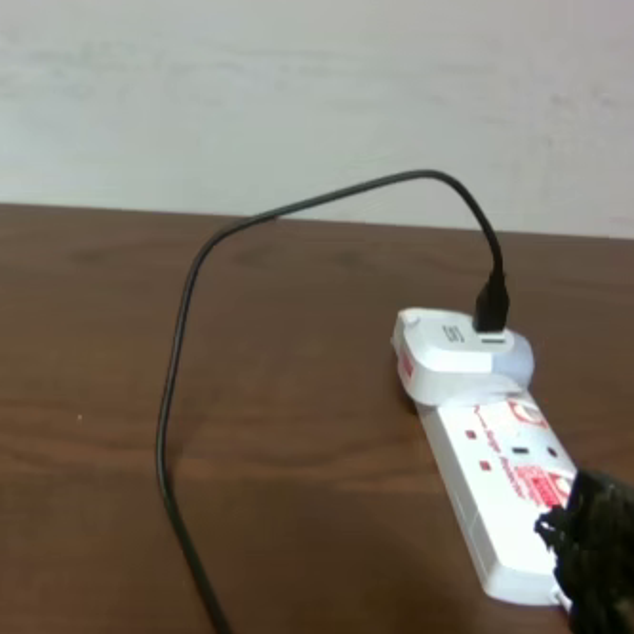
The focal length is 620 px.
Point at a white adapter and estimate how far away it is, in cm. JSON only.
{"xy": [507, 469], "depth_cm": 29.9}
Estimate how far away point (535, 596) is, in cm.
25.6
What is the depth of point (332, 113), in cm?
57.4
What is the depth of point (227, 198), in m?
0.62
